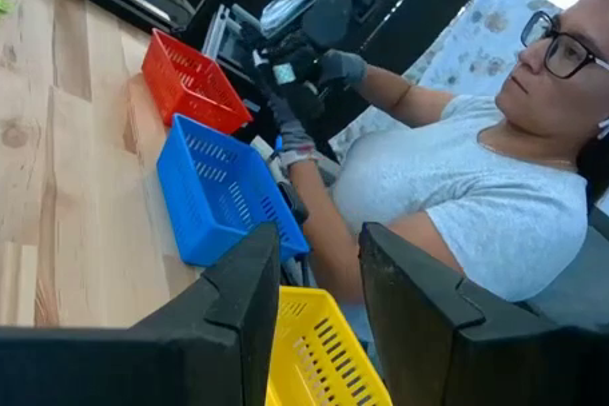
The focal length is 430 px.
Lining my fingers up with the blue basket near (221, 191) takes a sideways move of 8 centimeters to the left.
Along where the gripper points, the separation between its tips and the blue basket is 35 centimeters.
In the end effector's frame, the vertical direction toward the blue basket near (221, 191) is down.
